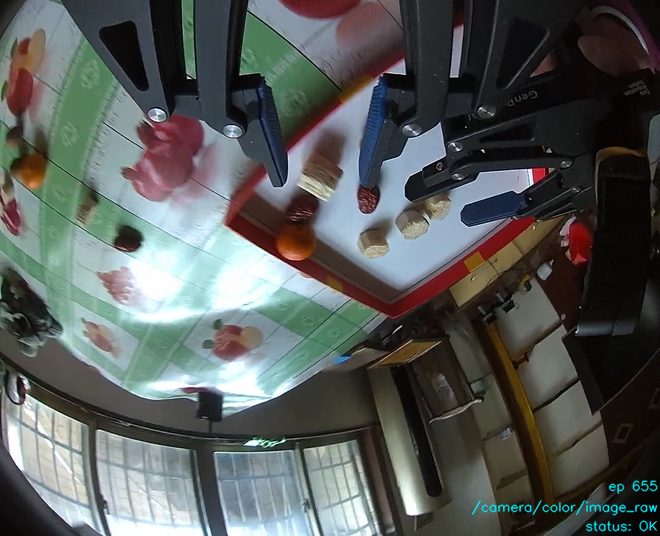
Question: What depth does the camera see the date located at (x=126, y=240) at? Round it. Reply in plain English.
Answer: I'd estimate 0.19 metres.

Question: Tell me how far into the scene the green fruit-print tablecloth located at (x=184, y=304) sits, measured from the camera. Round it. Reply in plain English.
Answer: 0.29 metres from the camera.

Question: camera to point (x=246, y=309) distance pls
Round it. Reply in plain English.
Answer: 0.32 metres.

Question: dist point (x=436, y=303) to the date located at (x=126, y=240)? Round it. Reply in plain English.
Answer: 1.89 metres

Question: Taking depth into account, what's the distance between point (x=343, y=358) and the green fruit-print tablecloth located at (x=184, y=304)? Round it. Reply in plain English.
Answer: Roughly 0.29 metres.

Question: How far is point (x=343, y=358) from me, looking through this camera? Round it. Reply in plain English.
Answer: 0.44 metres, roughly.

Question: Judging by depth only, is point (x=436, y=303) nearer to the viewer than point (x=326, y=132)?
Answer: nope

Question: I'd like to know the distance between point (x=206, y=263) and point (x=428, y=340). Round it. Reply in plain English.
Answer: About 1.47 metres, straight-line.

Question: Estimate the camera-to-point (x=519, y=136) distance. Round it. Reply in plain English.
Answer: Somewhere near 0.08 metres.

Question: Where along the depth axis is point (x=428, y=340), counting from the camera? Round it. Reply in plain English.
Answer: Depth: 1.38 metres.

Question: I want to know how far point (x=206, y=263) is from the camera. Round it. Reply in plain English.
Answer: About 0.25 metres.

